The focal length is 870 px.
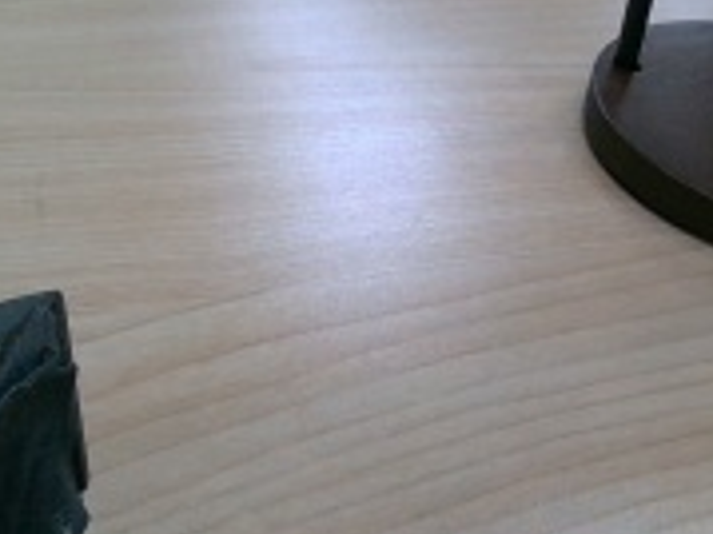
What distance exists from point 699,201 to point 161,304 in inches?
4.87

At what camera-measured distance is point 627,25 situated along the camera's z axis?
23.6cm

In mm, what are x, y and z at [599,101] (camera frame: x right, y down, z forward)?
(64, -43, 226)

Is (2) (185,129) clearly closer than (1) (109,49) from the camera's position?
Yes

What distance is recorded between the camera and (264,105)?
0.236 meters

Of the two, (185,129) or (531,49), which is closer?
(185,129)

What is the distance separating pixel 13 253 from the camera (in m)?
0.185

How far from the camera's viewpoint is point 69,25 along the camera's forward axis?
0.859 ft

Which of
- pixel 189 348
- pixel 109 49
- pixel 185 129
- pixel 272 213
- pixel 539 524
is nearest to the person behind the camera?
pixel 539 524

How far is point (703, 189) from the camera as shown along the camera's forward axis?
0.199m

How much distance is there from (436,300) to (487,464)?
42mm

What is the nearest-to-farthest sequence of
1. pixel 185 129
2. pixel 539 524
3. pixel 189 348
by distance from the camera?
pixel 539 524
pixel 189 348
pixel 185 129

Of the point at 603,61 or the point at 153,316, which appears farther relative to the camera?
the point at 603,61

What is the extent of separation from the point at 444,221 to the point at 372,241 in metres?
0.019

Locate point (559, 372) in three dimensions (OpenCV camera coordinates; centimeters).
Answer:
(4.0, 2.1, 16.7)

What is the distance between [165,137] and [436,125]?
0.230 ft

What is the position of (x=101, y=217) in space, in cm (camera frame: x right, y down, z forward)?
(-5.6, -1.1, 19.6)

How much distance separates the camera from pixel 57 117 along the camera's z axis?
225 millimetres

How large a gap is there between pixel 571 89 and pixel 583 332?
103 mm

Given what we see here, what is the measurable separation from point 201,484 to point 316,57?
149 millimetres

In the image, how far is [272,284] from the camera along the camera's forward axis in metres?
0.181

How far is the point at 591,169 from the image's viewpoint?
0.222 metres

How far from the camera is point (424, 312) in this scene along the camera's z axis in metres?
0.177
